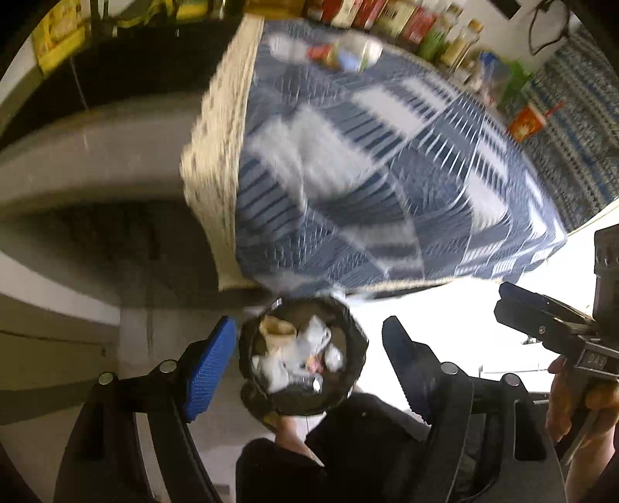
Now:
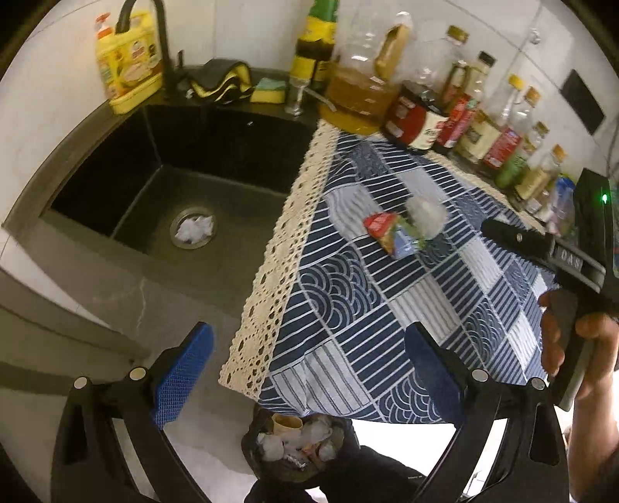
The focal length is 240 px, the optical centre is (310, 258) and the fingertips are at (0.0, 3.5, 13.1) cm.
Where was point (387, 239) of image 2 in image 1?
[331, 58]
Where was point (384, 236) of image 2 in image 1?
[328, 57]
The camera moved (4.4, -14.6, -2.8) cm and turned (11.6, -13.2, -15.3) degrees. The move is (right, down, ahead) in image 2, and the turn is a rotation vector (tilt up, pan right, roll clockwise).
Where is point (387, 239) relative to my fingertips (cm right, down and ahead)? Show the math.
Same point in image 1: (331, 58)
Lens distortion: too large to triangulate
Depth ~ 25.6 cm
Right of the camera ~ 8.5 cm
Down from the camera ~ -2.2 cm
Offset = (right, down, depth) - fingertips = (8.5, -2.2, 25.6) - (0.0, 3.5, 13.1) = (8.5, -5.7, 12.5) cm
Is that point where the fingertips would close? no
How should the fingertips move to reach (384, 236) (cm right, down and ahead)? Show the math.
Same point in image 1: (328, 57)
Lens distortion: too large to triangulate
Depth ~ 25.7 cm
Right of the camera ~ 8.2 cm
Down from the camera ~ -2.5 cm
Offset = (right, down, depth) - fingertips = (8.2, -2.5, 25.7) - (0.0, 3.5, 13.1) = (8.2, -6.0, 12.6) cm
Is that point where the fingertips would close? no
